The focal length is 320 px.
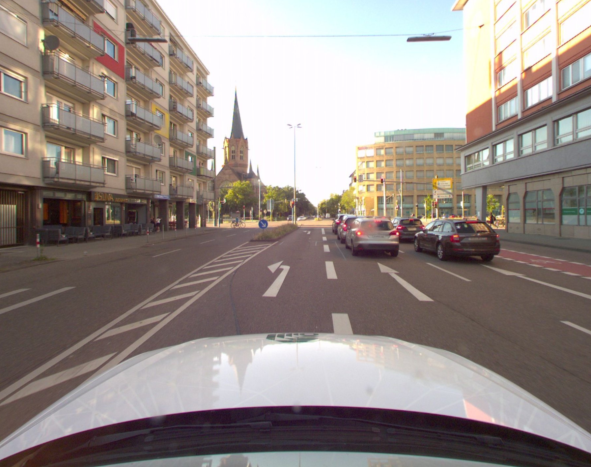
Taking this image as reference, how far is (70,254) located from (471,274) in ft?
50.8

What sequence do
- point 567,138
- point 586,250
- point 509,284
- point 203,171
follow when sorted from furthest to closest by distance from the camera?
1. point 203,171
2. point 567,138
3. point 586,250
4. point 509,284

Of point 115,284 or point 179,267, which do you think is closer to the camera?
point 115,284

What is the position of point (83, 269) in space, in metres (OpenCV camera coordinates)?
(-6.74, 1.11, 10.07)

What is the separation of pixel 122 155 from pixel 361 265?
21440 millimetres

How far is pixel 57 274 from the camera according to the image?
9.33 metres

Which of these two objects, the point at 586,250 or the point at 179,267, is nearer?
the point at 179,267

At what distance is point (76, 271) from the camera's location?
9.78m

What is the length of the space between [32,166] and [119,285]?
1348 centimetres

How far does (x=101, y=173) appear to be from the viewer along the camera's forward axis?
19.8m

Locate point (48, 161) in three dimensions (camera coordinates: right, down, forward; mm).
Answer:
(-13214, -3824, 16565)

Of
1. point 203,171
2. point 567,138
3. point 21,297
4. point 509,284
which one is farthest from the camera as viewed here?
point 203,171

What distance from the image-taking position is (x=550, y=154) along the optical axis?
2014 centimetres

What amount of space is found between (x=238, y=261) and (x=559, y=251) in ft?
45.9

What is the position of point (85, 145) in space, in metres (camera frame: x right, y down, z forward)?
(-13.51, -5.59, 19.81)

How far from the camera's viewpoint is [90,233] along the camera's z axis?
19682mm

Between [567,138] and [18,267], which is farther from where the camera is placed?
[567,138]

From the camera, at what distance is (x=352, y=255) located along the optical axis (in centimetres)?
1264

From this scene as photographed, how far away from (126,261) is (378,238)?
9287 millimetres

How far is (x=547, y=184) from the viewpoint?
69.3 feet

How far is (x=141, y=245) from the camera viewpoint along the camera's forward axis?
722 inches

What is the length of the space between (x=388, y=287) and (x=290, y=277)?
2.38 meters

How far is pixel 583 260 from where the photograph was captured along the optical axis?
38.4ft
